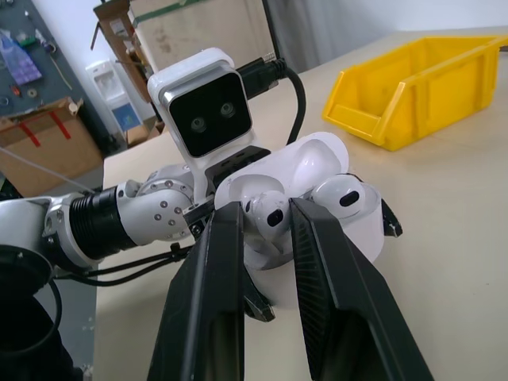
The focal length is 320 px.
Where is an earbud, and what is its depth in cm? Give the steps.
Location: (341, 194)
Endpoints: (325, 180), (357, 212)
Apparent span = sqrt((357 - 325)**2 + (212 - 180)**2) = 45 px
Real span ~ 1.5 cm
Distance from the camera = focal length * real span / apparent span = 320 * 1.5 / 45 = 10.7 cm
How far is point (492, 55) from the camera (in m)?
0.340
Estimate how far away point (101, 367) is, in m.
0.236
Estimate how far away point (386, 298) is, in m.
0.061
